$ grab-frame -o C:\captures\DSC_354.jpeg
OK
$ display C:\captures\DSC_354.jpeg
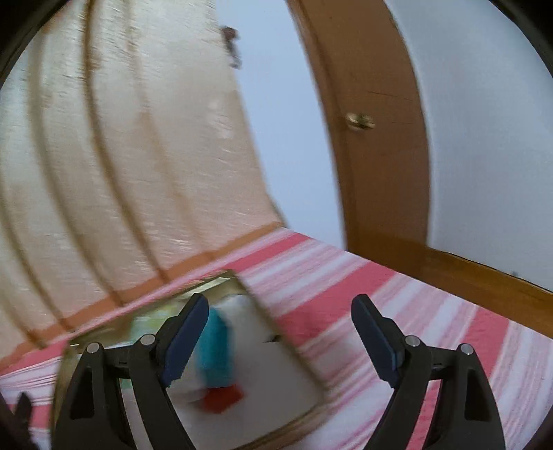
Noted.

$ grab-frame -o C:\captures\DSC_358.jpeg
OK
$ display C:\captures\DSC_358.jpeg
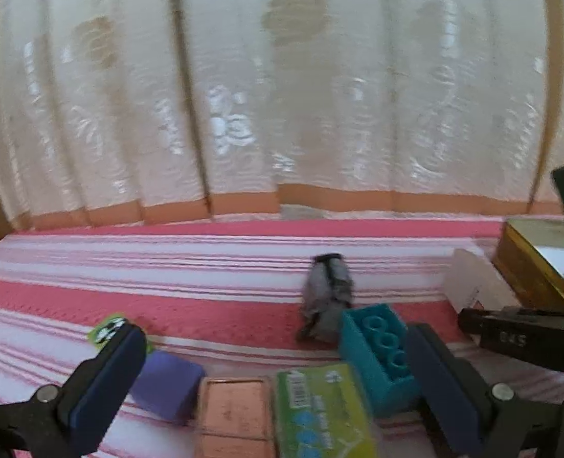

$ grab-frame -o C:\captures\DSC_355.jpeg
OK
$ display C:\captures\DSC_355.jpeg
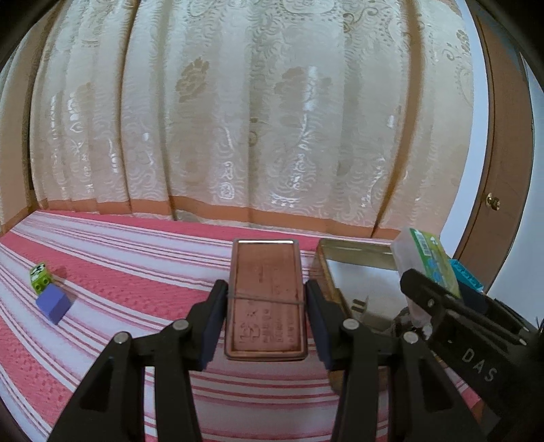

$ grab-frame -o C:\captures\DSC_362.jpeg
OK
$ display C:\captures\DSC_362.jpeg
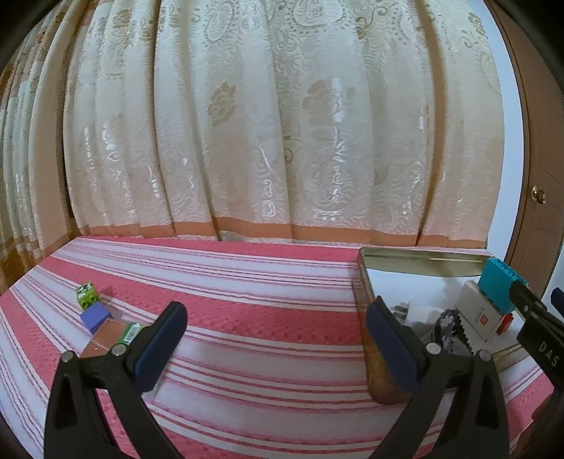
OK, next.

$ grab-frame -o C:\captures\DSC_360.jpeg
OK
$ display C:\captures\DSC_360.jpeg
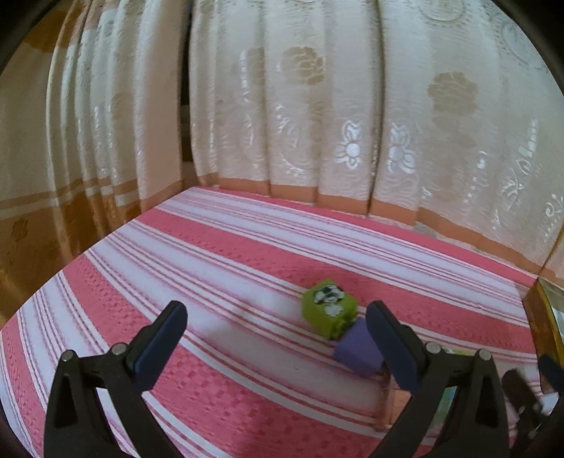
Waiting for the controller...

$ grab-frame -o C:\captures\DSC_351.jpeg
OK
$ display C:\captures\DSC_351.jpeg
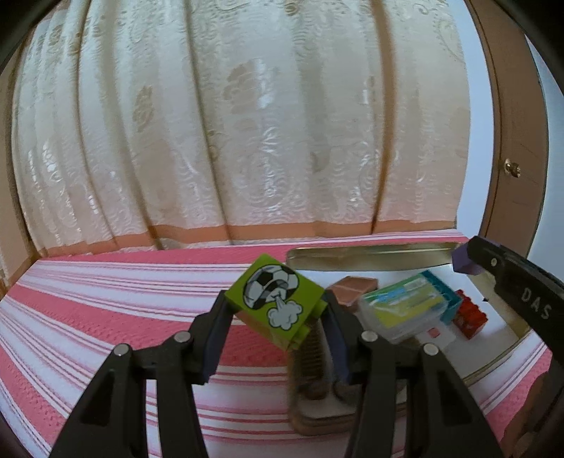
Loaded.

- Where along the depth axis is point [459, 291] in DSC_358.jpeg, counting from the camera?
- Roughly 23.6 cm
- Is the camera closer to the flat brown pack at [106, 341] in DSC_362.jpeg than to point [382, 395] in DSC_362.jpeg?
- No
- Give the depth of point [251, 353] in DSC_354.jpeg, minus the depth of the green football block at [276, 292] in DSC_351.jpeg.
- 8.9 cm
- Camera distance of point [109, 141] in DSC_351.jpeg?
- Roughly 25.2 cm
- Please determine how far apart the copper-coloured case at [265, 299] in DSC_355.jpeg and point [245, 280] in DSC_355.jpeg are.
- Roughly 1.6 cm
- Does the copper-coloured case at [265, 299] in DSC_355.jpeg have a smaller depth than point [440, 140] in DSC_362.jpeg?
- Yes
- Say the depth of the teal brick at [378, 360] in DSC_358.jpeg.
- Roughly 16.5 cm
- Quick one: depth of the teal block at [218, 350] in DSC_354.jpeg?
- Roughly 14.1 cm
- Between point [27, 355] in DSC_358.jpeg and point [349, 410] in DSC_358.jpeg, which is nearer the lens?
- Point [349, 410] in DSC_358.jpeg
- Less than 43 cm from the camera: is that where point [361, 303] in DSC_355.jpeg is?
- Yes
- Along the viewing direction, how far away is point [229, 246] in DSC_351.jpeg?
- Roughly 37.7 cm
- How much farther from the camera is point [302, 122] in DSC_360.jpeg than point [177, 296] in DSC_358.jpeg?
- 5.4 cm
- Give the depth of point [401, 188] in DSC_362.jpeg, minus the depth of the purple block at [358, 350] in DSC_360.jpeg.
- 21.1 cm
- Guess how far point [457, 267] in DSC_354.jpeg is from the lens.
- Roughly 118.8 cm
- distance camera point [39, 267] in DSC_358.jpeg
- Roughly 31.0 cm
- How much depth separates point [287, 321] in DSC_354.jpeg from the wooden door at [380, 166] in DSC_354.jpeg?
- Roughly 48.0 cm
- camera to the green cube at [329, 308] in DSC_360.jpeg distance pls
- Roughly 16.3 cm
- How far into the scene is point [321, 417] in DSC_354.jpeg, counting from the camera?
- Roughly 11.7 cm
